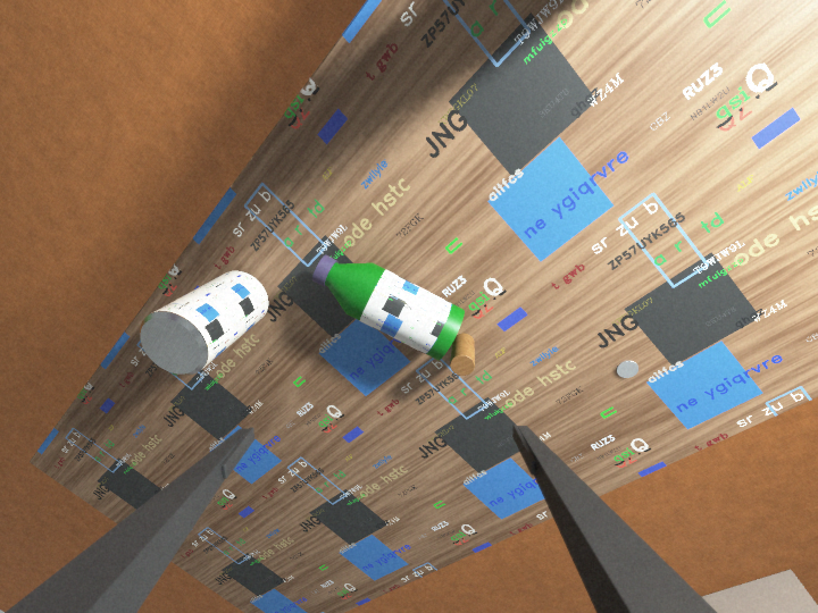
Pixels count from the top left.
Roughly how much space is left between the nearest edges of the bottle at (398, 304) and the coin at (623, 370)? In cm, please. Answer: 18.1
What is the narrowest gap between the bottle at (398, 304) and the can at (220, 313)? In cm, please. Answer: 7.6
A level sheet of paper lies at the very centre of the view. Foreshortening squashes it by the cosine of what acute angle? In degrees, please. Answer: 25
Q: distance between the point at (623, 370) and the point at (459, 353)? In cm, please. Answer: 18.4
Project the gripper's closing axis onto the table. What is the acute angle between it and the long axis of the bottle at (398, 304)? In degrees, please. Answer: 26
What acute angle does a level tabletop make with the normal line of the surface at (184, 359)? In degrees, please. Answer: 90
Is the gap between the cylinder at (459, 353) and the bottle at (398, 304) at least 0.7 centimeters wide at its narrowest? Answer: yes
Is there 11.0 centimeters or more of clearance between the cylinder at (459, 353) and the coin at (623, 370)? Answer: yes
